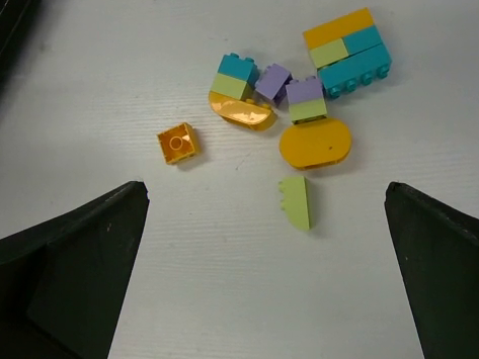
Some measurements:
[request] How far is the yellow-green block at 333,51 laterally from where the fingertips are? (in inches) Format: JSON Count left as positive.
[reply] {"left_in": -2.4}
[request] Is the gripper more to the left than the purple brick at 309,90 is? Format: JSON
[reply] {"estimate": true}
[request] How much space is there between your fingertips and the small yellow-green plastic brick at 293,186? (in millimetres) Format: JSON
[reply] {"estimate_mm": 201}
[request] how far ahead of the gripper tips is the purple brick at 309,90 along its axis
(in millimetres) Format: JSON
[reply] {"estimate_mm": 181}
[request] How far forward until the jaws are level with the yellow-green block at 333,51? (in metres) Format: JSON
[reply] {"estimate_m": 0.212}
